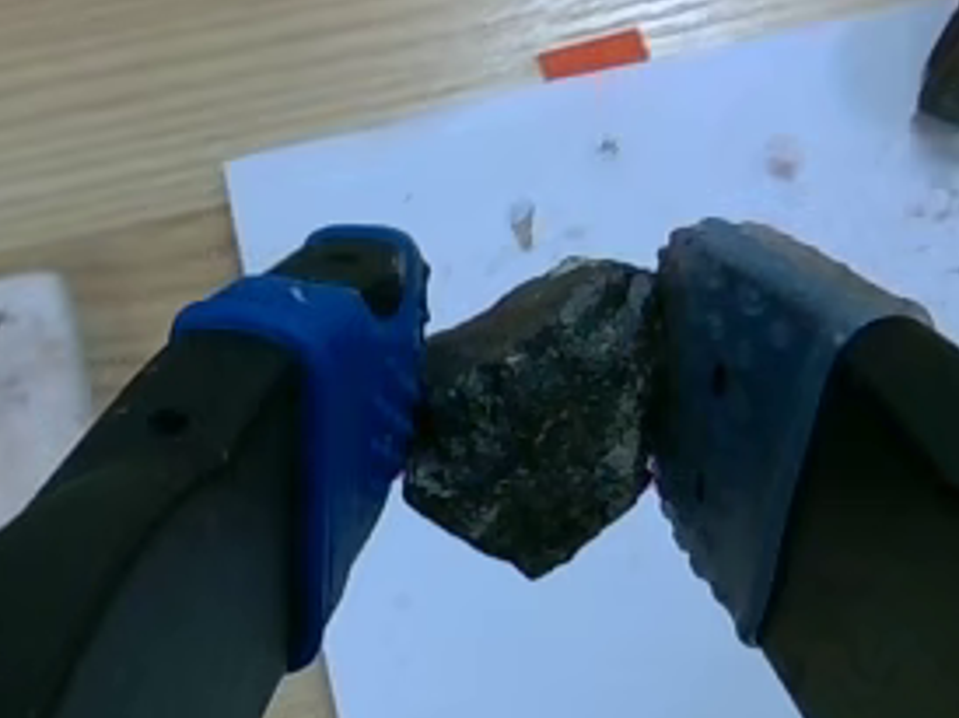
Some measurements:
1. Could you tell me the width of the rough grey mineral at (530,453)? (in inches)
0.9 inches
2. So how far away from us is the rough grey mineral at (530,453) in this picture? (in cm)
14.0 centimetres
